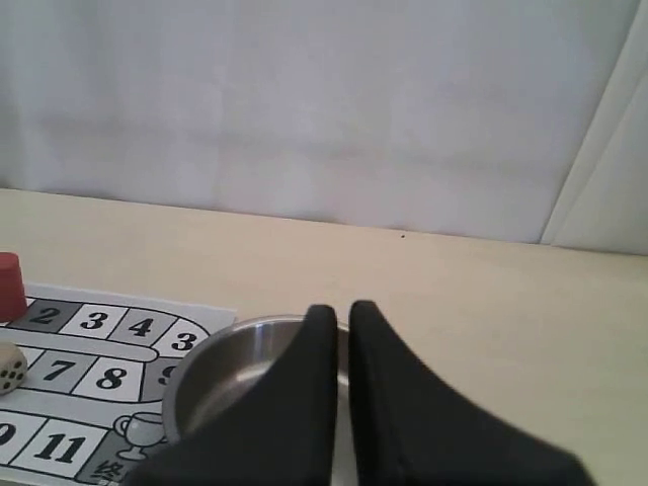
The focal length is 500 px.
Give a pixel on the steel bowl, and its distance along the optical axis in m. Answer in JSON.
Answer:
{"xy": [199, 367], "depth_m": 0.375}

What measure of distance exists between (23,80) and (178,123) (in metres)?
0.199

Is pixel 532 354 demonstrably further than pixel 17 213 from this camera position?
No

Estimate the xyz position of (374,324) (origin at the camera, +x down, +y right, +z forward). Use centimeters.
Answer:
(2.1, 1.0, 10.2)

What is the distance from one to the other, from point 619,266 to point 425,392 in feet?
2.324

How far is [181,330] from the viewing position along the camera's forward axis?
464 mm

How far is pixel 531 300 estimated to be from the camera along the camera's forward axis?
22.65 inches

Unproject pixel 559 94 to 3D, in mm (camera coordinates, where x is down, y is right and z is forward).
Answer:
(-152, 279, 596)

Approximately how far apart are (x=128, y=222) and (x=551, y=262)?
0.559 metres

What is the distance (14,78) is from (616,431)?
2.477 ft

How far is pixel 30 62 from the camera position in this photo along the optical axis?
62.7 cm

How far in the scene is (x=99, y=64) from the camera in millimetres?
621

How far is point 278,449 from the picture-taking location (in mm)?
59

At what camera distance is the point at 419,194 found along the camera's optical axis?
67.5cm

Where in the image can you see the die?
[8,367]

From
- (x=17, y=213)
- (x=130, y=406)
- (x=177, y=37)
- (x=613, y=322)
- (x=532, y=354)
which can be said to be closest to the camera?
(x=130, y=406)

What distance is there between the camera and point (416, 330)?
1.640 ft

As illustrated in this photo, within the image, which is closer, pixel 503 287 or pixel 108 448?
pixel 108 448

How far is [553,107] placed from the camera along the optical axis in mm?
605
